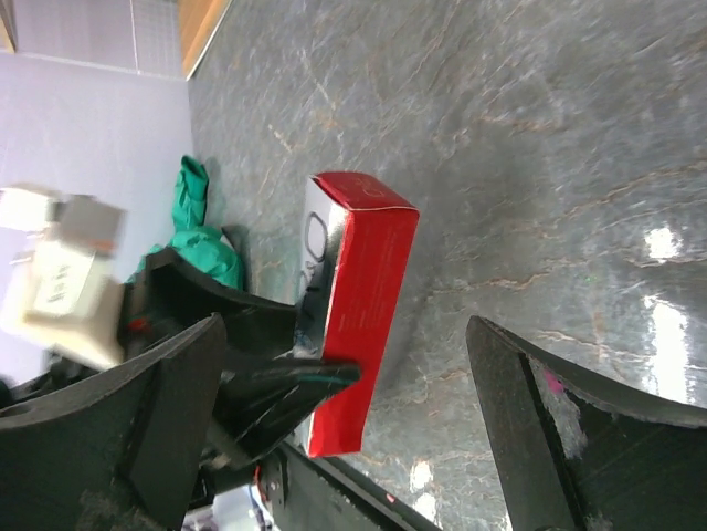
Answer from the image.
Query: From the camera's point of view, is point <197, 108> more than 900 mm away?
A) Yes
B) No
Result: B
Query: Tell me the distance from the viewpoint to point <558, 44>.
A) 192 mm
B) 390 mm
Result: A
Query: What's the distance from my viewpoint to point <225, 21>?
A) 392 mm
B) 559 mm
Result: B
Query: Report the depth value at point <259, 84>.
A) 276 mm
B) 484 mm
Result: B
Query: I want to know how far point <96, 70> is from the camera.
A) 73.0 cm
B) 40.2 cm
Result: A
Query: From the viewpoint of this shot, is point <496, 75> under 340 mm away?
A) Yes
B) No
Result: A
